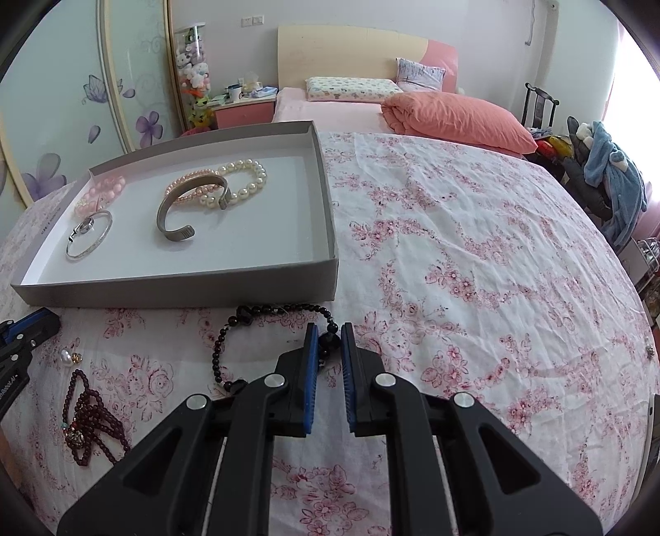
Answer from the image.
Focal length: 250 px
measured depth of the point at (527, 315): 5 in
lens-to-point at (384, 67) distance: 59 in
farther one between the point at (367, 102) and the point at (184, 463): the point at (367, 102)
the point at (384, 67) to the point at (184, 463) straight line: 88 in
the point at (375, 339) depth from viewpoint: 5 in
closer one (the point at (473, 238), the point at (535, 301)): the point at (535, 301)
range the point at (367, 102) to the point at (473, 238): 63 in
